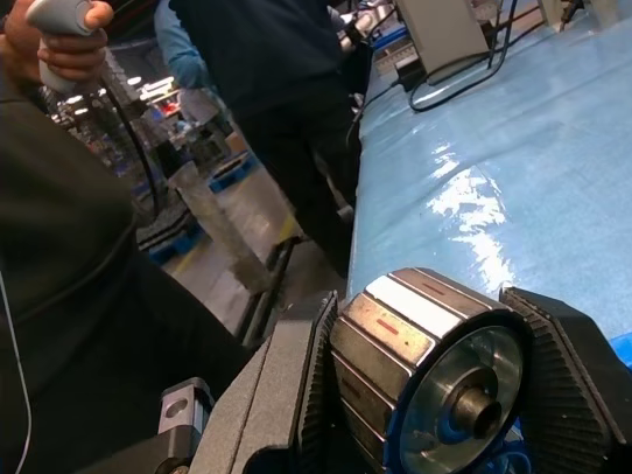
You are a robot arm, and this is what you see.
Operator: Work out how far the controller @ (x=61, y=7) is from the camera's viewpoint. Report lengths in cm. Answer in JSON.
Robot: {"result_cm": 42.5}
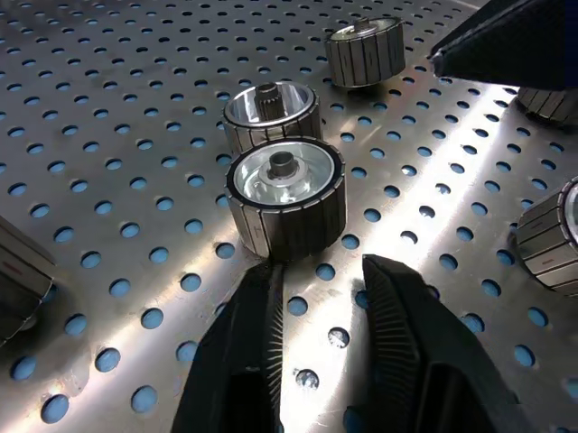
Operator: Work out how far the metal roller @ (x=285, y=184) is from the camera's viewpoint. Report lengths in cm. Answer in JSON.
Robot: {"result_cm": 10.9}
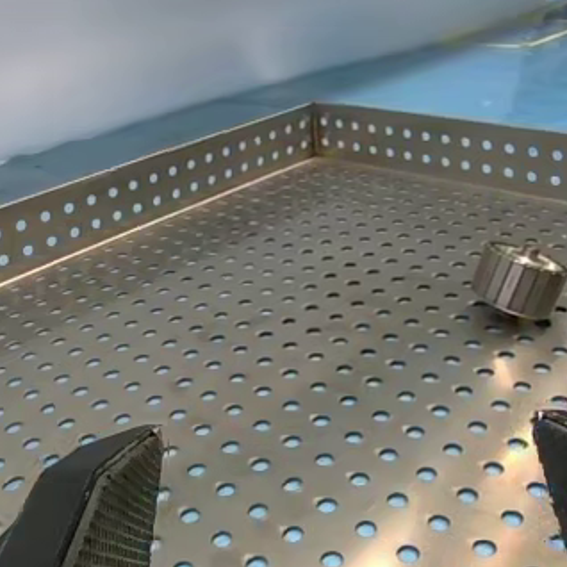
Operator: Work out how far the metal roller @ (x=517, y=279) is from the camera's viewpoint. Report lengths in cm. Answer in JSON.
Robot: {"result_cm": 30.8}
